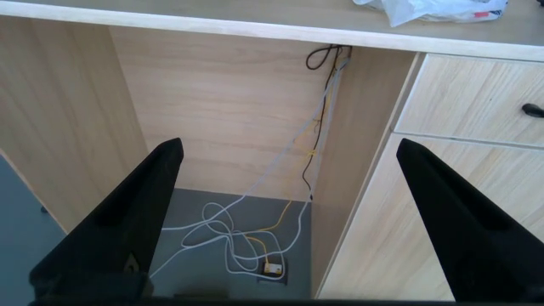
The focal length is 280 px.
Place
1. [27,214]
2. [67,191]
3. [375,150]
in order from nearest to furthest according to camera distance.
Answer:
[375,150], [67,191], [27,214]

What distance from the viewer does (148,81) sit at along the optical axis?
977mm

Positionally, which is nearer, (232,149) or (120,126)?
(120,126)

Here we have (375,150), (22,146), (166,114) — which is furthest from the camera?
(166,114)

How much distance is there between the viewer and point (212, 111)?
1.04 meters

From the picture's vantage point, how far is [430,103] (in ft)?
1.36

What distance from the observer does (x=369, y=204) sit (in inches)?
22.82

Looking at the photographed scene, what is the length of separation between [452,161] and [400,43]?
247 millimetres

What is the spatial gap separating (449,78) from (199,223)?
107.7 centimetres

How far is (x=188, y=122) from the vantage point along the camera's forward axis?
42.58 inches

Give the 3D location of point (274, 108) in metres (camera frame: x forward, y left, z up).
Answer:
(1.005, -0.010, 0.177)

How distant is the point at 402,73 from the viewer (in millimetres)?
420

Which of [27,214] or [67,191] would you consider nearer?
[67,191]

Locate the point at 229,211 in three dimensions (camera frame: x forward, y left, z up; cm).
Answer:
(126.4, 19.2, -23.6)

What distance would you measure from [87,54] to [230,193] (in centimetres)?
77.4

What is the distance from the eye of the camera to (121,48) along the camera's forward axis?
35.70 inches

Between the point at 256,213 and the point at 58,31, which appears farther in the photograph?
the point at 256,213

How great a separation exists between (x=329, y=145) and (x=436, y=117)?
529 mm

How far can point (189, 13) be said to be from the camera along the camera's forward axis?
1.221 ft

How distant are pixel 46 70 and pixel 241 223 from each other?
0.85 m

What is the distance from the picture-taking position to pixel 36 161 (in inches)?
27.34

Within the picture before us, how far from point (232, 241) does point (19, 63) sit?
0.88m

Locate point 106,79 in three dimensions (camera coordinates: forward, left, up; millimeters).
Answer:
(887, 521, 249)
